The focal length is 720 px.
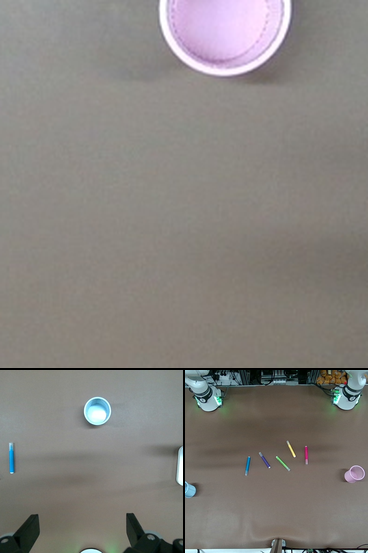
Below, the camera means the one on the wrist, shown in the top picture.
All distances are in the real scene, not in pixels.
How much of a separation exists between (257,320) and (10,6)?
13.45 inches

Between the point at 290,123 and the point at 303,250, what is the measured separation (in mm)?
111

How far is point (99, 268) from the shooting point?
24.86 inches

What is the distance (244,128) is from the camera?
0.606 meters

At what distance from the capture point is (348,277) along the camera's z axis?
63.2 cm

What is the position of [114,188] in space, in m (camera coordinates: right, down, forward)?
(-0.060, 0.004, 0.617)

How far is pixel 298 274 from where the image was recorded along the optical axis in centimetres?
63.1

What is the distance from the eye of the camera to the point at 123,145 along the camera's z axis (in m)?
0.610

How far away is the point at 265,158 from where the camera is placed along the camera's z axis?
2.005ft

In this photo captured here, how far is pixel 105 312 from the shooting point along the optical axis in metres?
0.640

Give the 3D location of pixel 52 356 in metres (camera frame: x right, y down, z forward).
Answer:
(-0.119, 0.155, 0.649)

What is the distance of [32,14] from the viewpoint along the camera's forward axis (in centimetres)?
58.8

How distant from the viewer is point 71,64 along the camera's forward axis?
596 mm

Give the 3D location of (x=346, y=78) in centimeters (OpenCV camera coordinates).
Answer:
(13.4, -8.7, 59.7)

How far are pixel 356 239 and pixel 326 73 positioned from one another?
0.144m
